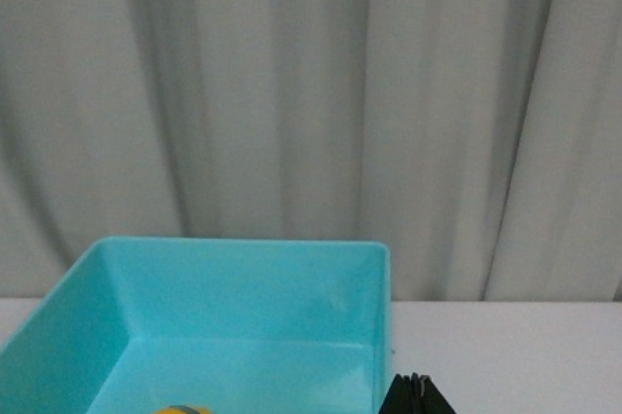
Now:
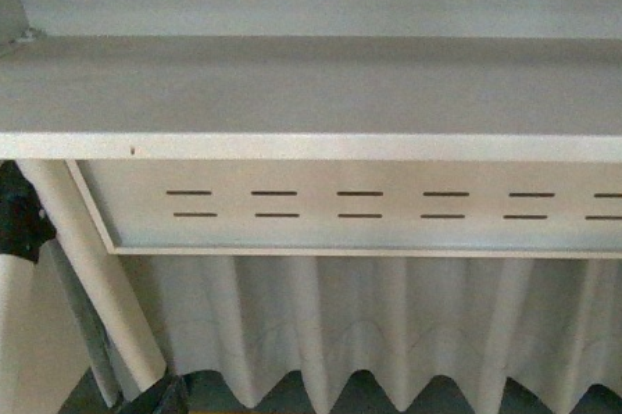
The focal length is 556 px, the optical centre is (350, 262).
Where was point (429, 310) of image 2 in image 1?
hidden
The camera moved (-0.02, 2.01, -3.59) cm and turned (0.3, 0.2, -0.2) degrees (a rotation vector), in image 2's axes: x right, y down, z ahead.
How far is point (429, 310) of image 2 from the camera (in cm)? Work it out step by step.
In image 1: hidden, so can't triangulate
Estimated depth: about 71.7 cm
